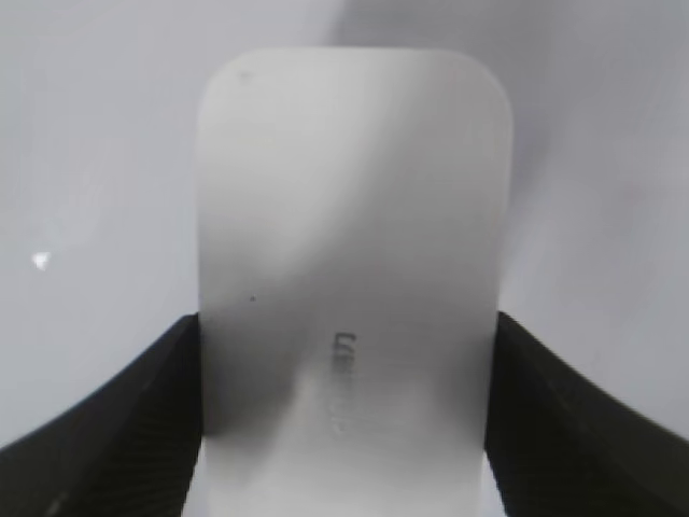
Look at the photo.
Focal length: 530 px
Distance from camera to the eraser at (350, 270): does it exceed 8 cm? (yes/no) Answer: yes
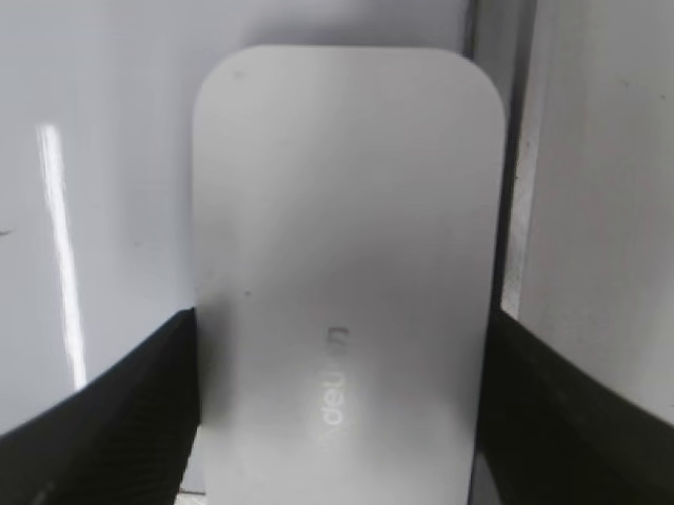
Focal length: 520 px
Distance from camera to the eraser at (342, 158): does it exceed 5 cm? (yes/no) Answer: yes
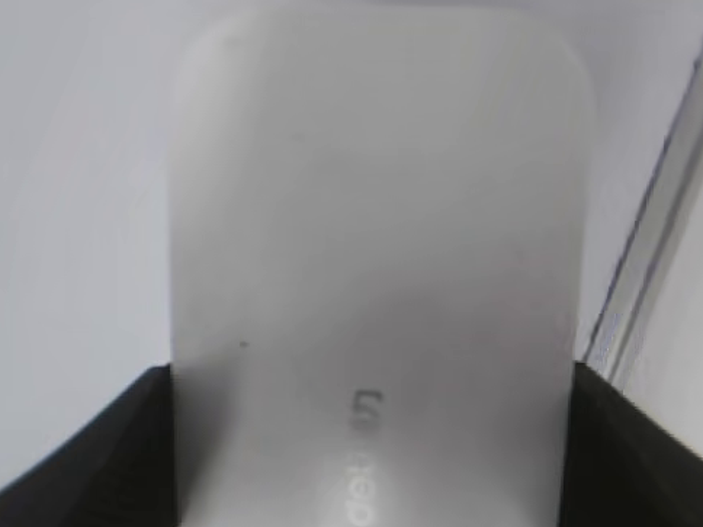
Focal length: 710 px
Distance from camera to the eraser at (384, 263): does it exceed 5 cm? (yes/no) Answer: yes
